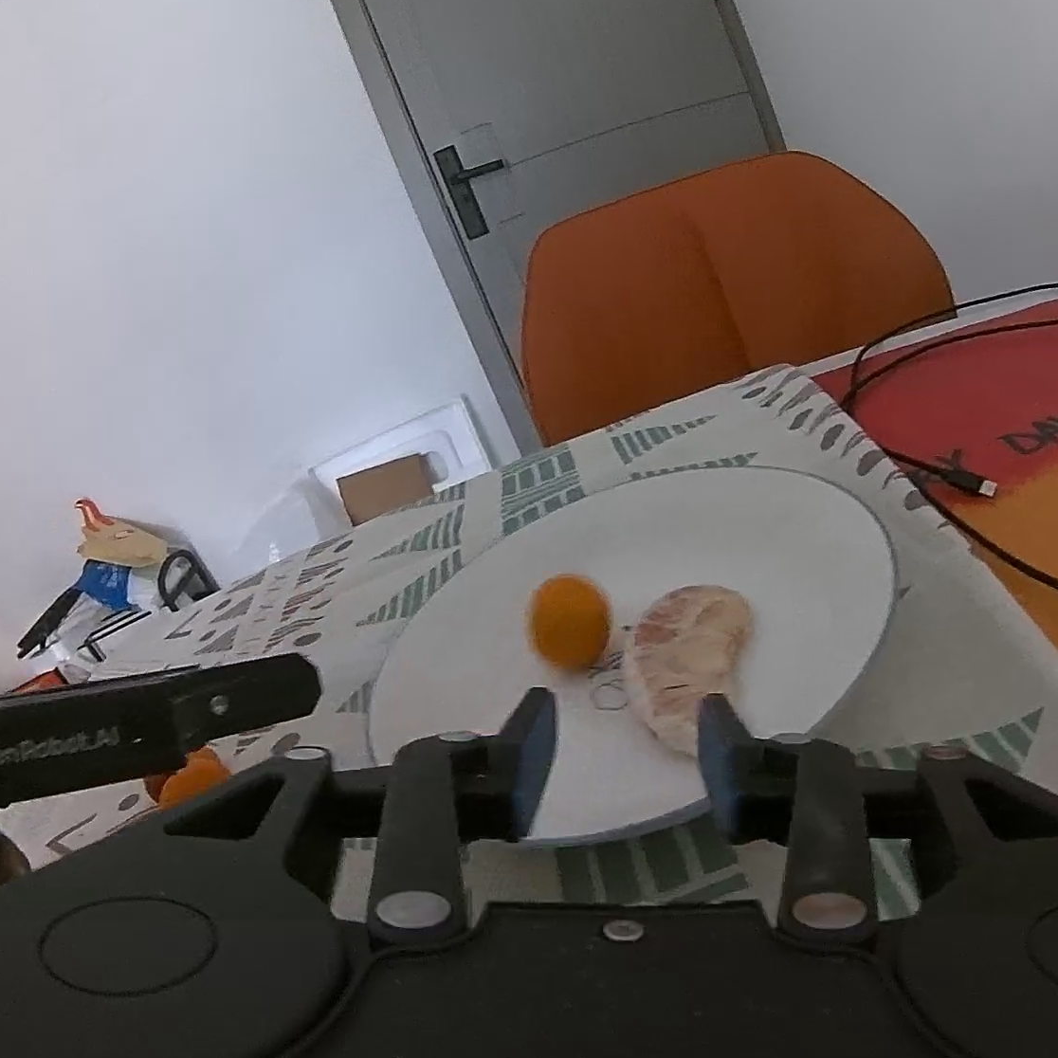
Operator: Drag the plate at (812, 556) horizontally toward the nearest side edge of the frame. Which of its sides is at the front, left or right? Answer in JSON.
Robot: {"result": "right"}
Operator: For someone being photographed and looking back at this camera, is the segment on their right or left? Answer in JSON.
Robot: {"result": "left"}
